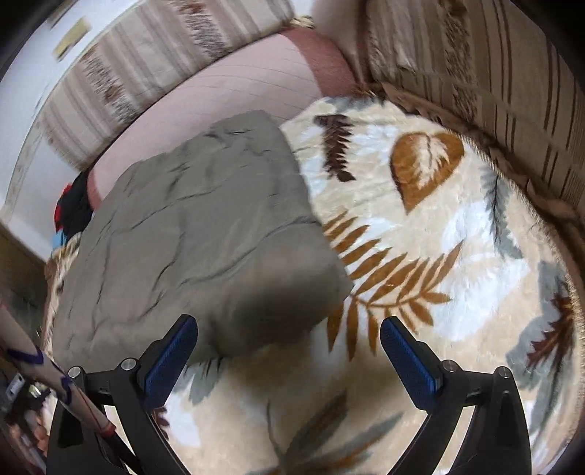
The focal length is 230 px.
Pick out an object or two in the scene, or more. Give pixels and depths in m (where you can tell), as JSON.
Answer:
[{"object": "striped cushion wall", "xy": [512, 91]}, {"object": "blanket", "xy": [420, 255], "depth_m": 0.183}]

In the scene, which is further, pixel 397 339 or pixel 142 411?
pixel 397 339

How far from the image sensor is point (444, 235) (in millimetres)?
181

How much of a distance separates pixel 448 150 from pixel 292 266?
279 millimetres

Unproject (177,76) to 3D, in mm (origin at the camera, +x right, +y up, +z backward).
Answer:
(-271, 426, -369)

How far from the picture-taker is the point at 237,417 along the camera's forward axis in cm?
16.5

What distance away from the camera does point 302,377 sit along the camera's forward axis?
16.9 centimetres

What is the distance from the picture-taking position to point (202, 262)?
146mm

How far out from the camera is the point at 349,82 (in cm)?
40.2

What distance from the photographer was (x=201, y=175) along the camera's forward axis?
20.2 cm

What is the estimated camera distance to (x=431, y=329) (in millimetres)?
145

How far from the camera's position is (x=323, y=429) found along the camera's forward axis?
0.445 ft

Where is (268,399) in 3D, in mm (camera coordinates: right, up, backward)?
(-18, -130, -168)

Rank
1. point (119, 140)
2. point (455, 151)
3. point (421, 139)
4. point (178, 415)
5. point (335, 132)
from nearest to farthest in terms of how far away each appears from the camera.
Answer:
point (178, 415)
point (455, 151)
point (421, 139)
point (335, 132)
point (119, 140)

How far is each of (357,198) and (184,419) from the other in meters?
0.32

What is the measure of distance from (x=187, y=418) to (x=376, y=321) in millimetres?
220

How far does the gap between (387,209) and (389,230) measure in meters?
0.03

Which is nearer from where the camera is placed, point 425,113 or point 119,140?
point 425,113
